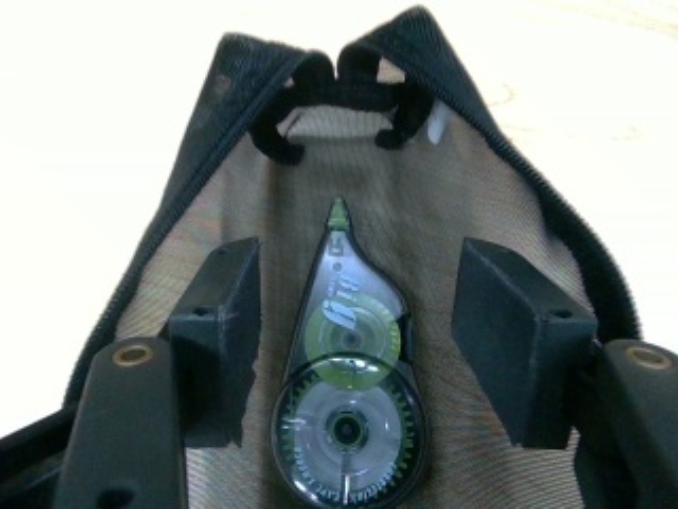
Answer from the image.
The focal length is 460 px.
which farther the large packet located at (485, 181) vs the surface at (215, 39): No large packet in view
